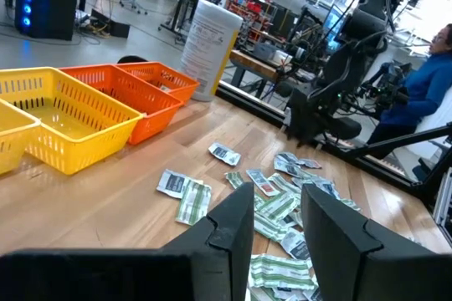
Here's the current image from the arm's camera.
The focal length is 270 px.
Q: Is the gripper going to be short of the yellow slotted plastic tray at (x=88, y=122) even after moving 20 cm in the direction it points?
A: Yep.
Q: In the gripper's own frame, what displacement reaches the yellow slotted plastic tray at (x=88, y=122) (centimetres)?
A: Left by 24.5 cm / down by 3.3 cm / forward by 27.4 cm.
